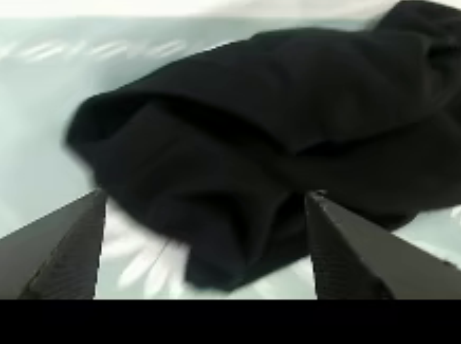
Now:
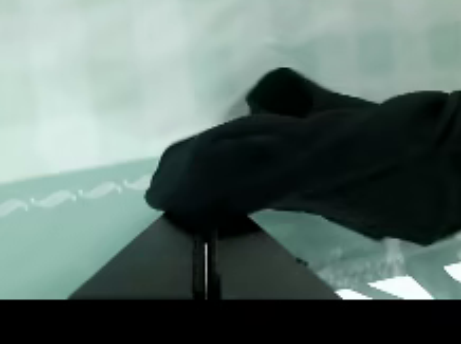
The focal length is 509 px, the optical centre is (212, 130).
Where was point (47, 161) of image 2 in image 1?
out of view
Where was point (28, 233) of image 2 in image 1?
out of view
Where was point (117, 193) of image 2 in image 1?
[66, 59]
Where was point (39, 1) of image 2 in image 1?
out of view
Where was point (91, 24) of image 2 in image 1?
out of view
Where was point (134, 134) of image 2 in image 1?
out of view
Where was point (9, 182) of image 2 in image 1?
out of view
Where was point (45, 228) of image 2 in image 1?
out of view
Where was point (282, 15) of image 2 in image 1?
out of view
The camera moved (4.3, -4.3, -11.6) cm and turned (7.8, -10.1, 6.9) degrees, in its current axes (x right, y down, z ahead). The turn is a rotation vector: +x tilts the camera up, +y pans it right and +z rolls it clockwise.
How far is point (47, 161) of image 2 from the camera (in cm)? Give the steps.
In image 1: out of view, so can't triangulate
Depth by eye ≈ 37.8 cm
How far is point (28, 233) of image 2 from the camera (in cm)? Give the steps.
In image 1: out of view, so can't triangulate
Depth by eye ≈ 37.8 cm
